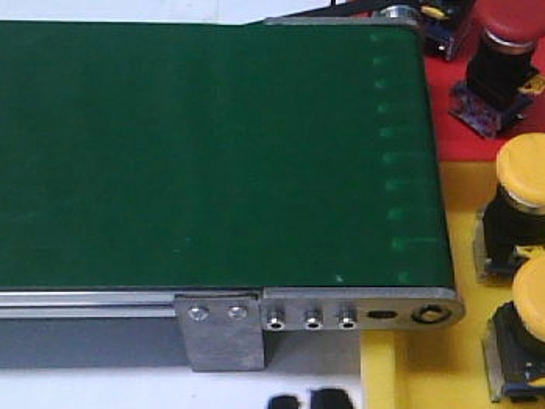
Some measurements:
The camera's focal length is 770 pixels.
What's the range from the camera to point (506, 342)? About 31.7 cm
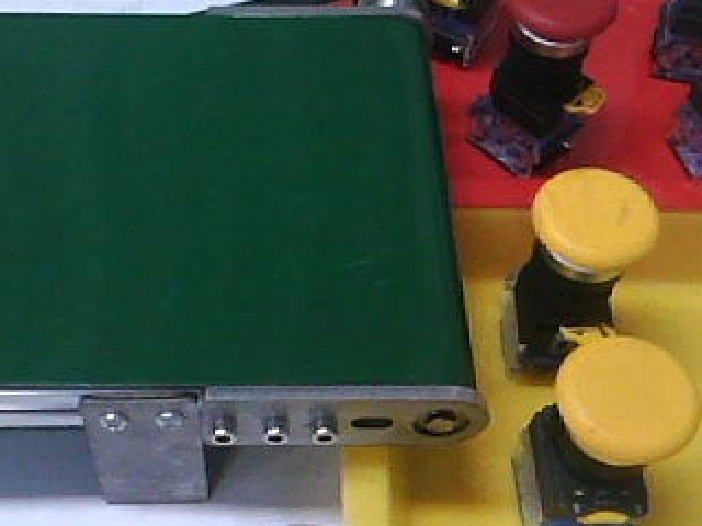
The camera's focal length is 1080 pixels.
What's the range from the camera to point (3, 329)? About 29.8 cm
